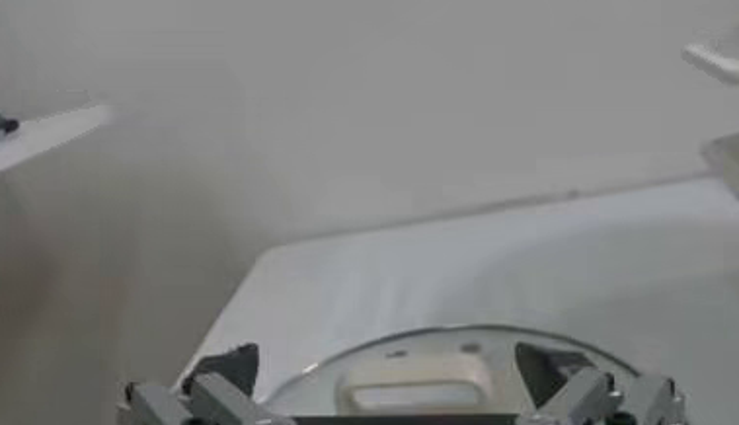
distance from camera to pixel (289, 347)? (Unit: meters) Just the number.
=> 0.527
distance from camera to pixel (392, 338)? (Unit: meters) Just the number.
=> 0.497
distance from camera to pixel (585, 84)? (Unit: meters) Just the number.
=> 0.648
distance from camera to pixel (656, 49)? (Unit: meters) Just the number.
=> 0.628
